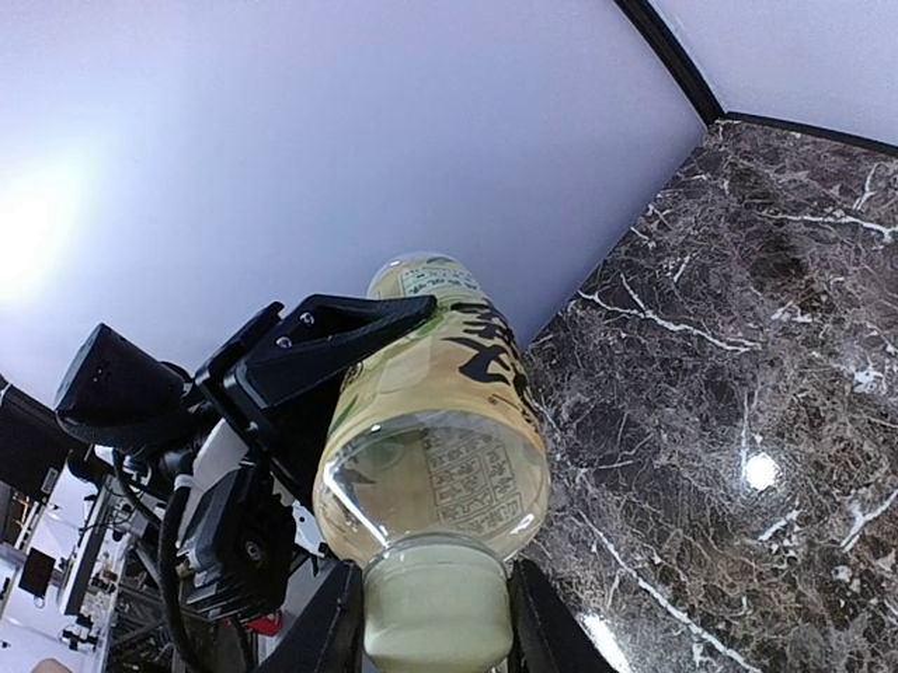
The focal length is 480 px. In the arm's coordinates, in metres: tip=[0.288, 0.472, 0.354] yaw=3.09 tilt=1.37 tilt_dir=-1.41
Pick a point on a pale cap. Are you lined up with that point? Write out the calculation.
Pale cap: pixel (435, 609)
Going straight down, the gripper lands at: (767, 639)
Offset right in the picture ~ 0.006 m (as if seen from straight overhead; perspective puts the point's pixel left of the landing spot)
Offset up in the picture ~ -0.009 m (as if seen from straight overhead; perspective puts the point's pixel above the landing spot)
Picture right, in the arm's axes = (cos(yaw), sin(yaw)) = (cos(3.09), sin(3.09)) = (-0.999, 0.052)
Picture up, in the arm's axes = (-sin(yaw), cos(yaw)) = (-0.052, -0.999)
Move = offset right * picture right + offset up * picture up = 0.006 * (-0.999, 0.052) + (-0.009) * (-0.052, -0.999) = (-0.006, 0.009) m
Target = tip + move = (0.288, 0.472) + (-0.006, 0.009) = (0.282, 0.481) m
Distance to move = sqrt((-0.006)**2 + 0.009**2) = 0.011 m
Lined up (within 0.02 m)? 0.011 < 0.02, so yes
